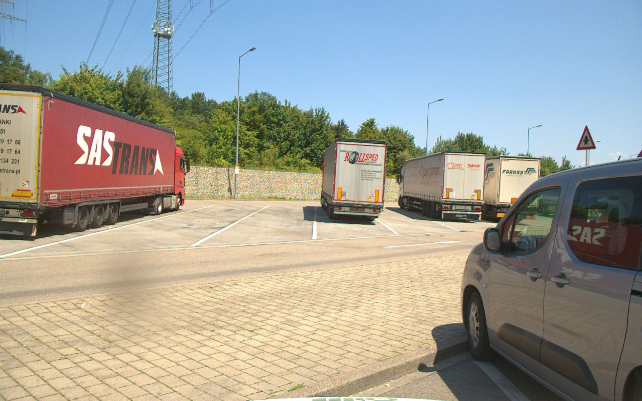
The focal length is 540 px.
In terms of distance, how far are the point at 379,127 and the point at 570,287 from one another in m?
71.2

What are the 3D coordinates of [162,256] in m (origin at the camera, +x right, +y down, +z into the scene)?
(-3.88, 1.34, 12.75)

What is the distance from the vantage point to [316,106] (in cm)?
6285

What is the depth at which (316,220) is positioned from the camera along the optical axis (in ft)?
90.2

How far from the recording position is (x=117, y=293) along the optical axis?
7978mm

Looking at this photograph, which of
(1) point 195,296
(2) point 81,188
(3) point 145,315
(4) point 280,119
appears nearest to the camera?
(3) point 145,315

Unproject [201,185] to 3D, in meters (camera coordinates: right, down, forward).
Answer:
(-10.69, -0.92, 46.11)

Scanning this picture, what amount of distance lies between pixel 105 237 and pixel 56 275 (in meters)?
7.35

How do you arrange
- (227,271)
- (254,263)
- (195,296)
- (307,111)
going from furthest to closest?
(307,111)
(254,263)
(227,271)
(195,296)

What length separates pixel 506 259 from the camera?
4.73m

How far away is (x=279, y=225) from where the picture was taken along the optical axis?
2353 centimetres

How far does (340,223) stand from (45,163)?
1430cm

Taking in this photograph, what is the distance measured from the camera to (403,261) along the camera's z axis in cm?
1140

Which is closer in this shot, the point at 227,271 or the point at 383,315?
the point at 383,315

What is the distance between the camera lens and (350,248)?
615 inches

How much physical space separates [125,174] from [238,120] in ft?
89.9

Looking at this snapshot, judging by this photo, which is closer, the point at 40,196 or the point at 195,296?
the point at 195,296

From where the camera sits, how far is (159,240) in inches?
649

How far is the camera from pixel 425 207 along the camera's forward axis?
122 feet

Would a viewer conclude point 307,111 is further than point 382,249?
Yes

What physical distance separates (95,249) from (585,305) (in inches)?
517

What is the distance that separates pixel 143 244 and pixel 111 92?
32258 millimetres

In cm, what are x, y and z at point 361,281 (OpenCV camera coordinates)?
(58, 132, 880)
